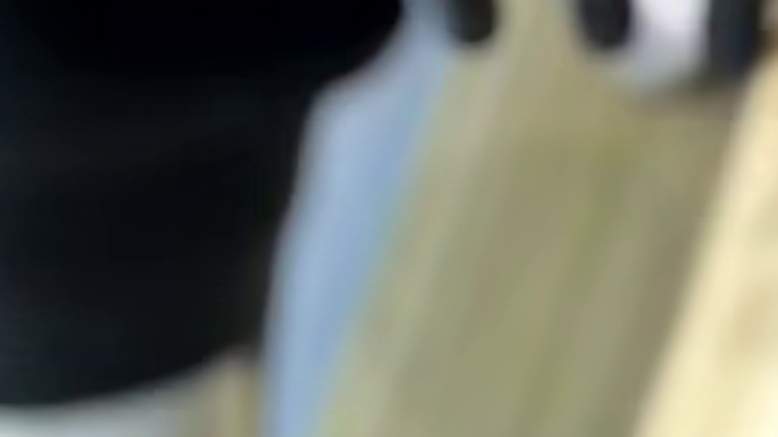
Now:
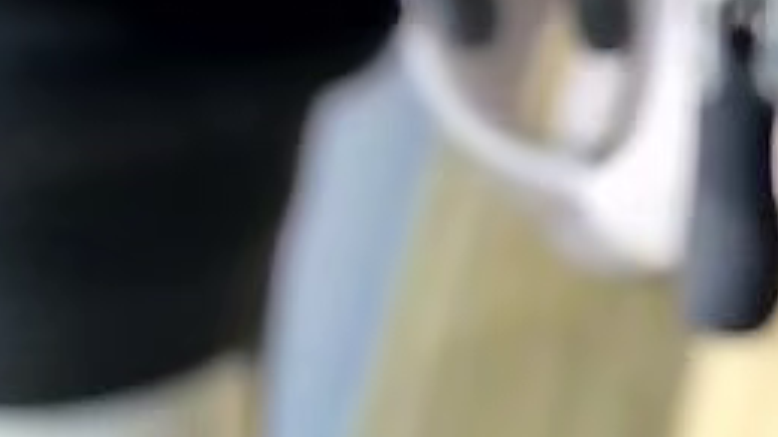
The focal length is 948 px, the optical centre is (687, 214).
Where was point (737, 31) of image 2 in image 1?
moved
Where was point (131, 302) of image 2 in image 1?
on the gripper
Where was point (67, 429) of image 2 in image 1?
on the gripper
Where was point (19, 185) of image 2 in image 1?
on the gripper
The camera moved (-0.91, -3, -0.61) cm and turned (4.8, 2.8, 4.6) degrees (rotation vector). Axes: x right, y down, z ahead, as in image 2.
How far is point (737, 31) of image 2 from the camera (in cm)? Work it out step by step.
Match in image 1: it moved, so can't triangulate
Estimated depth ≈ 11.9 cm
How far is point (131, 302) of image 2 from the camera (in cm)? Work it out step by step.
Match in image 1: it moves with the camera, so can't triangulate
Estimated depth ≈ 7.5 cm
